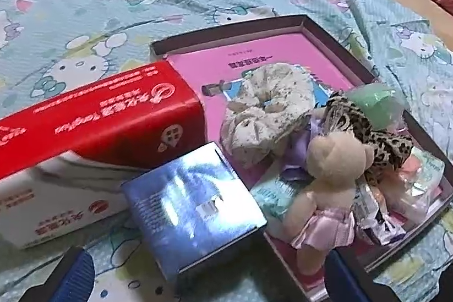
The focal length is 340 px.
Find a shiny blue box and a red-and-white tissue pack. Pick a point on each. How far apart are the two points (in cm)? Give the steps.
Shiny blue box: pixel (193, 210), depth ≈ 21.7 cm
Red-and-white tissue pack: pixel (83, 149), depth ≈ 20.9 cm
Gap across the image ≈ 8.1 cm
Depth gap = 21.7 - 20.9 = 0.8 cm
Total distance = √(gap across the image² + depth gap²) = √(8.1² + 0.8²) = 8.1 cm
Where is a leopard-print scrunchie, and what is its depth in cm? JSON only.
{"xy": [369, 133], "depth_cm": 23.6}
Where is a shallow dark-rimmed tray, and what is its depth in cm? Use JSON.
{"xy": [303, 23], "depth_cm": 42.9}
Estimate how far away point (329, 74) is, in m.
0.395
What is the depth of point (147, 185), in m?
0.225
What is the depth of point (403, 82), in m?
0.399
